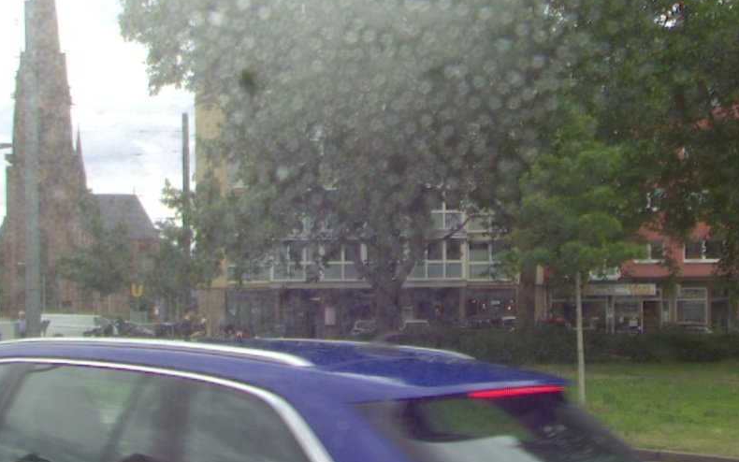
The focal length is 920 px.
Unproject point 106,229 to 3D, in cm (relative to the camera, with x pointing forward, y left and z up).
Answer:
(3168, 912, 2)

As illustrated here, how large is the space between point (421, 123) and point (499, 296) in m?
25.7

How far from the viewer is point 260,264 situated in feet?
143

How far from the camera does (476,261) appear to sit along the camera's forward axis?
53.2m

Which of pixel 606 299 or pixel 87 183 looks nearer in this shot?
pixel 87 183

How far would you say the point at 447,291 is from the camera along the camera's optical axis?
53189 mm

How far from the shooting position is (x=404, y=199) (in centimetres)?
2899

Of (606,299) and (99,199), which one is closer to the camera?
(99,199)

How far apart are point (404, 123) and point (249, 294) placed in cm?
2691

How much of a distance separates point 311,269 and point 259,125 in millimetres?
7479

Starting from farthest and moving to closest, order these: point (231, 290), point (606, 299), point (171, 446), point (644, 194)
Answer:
1. point (606, 299)
2. point (231, 290)
3. point (644, 194)
4. point (171, 446)

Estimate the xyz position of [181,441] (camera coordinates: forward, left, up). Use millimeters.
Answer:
(3765, 789, -848)

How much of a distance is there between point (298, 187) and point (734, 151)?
66.1 feet

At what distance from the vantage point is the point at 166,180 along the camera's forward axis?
69.8 ft

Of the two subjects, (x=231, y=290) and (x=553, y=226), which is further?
(x=231, y=290)

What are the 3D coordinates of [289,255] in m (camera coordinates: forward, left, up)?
(52.49, 4.63, -1.40)

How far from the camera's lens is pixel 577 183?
1584 cm

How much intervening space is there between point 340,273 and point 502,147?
18764 mm

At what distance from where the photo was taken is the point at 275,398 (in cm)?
249

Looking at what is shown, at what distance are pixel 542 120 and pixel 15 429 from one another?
84.7 feet

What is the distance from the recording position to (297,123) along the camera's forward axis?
29005 millimetres

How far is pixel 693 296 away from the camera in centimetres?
5223

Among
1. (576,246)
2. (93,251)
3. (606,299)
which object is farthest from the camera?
(606,299)
